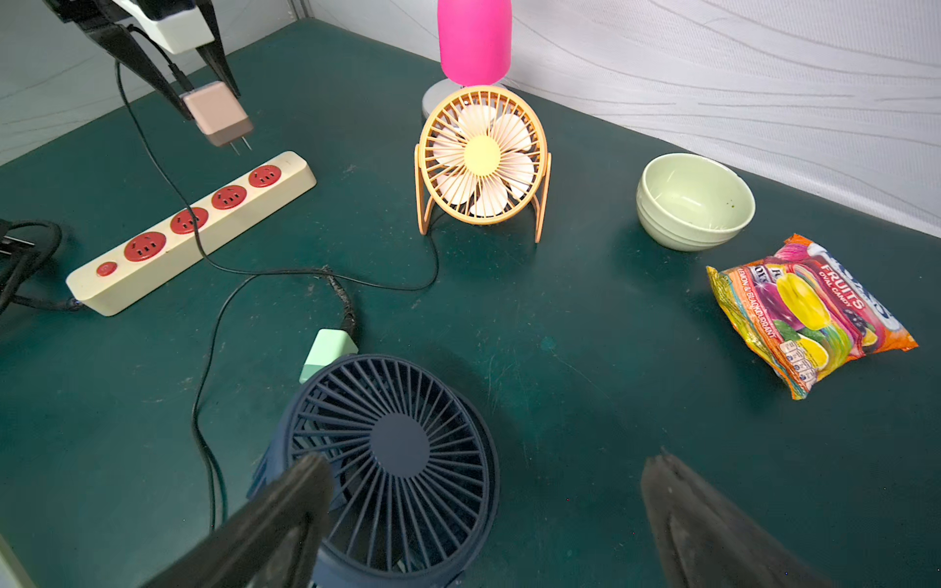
**Question:** Starting above the cream power strip, does the gripper need to move left in the image to reach the orange desk fan?
**Answer:** no

**Question:** Keeping the cream power strip visible while masking the orange desk fan, from which side of the image should a card slide in: right or left?
**Answer:** right

**Question:** Should the operator aim the camera further left or right to push the pink plug adapter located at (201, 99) out of the frame sooner?
**Answer:** right

**Question:** In the camera's view, which direction should the gripper travel to get farther from the pink plug adapter, left or right?
**Answer:** right

**Question:** Sliding a ruler held flat across the picture from its bottom edge upward, which of the pink plug adapter or the cream power strip does the ruler reach first?
**Answer:** the cream power strip

**Question:** If this photo were rotated 180 degrees, which would then sit nearer the top edge, the cream power strip or the orange desk fan?
**Answer:** the cream power strip

